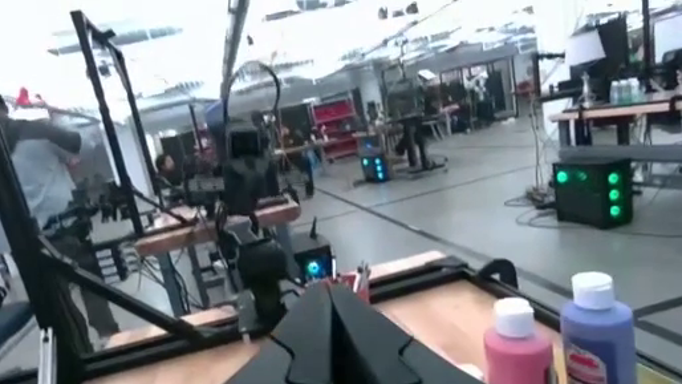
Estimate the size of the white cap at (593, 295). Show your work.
Physical span ≈ 2.9 cm
Opposite edges: (593, 273), (593, 308)
Span in the image = 308 − 273 = 35 px
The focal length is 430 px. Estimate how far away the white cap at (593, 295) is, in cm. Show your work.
Distance from the camera = focal length × physical span / span in the image = 430 × 2.9 / 35 = 35.6 cm
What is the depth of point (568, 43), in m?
3.383
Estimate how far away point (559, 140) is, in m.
3.663
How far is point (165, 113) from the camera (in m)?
4.863
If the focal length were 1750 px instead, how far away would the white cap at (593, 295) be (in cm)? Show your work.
Distance from the camera = focal length × physical span / span in the image = 1750 × 2.9 / 35 = 145.0 cm
